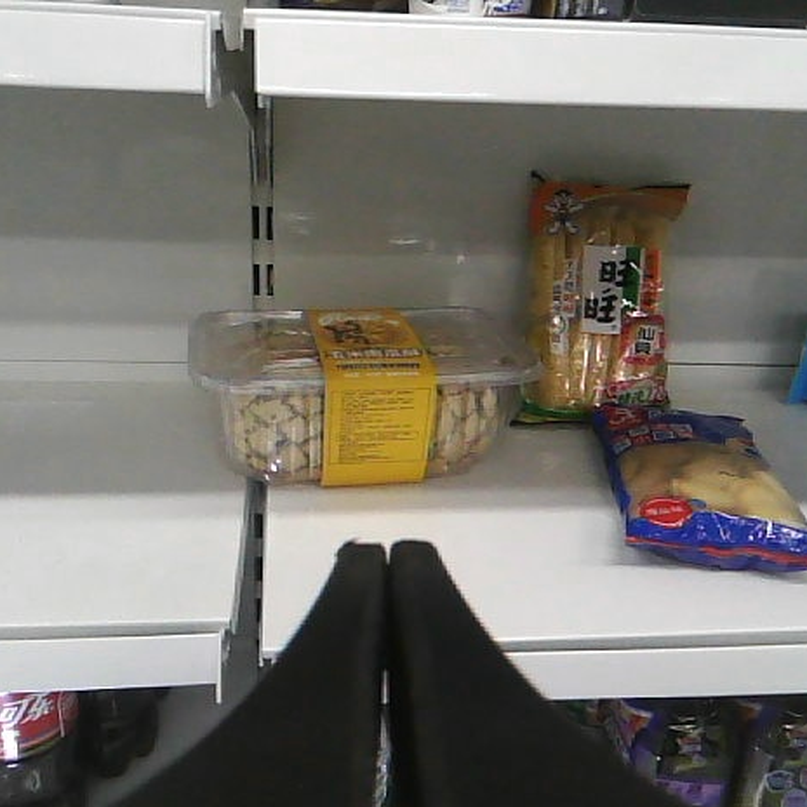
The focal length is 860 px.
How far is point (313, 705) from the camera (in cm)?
7.6
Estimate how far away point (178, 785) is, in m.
0.064
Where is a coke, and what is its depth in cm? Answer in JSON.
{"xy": [21, 734], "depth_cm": 61.5}
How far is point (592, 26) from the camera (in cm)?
33.1
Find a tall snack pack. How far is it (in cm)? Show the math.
Location: (597, 235)
Opposite edges: (600, 402), (609, 186)
Size in pixels = sqrt((609 - 600)^2 + (402 - 186)^2) = 216 px
Real size ≈ 17.3 cm
Depth = focal length * real size / size in pixels = 860 * 17.3 / 216 = 68.9 cm
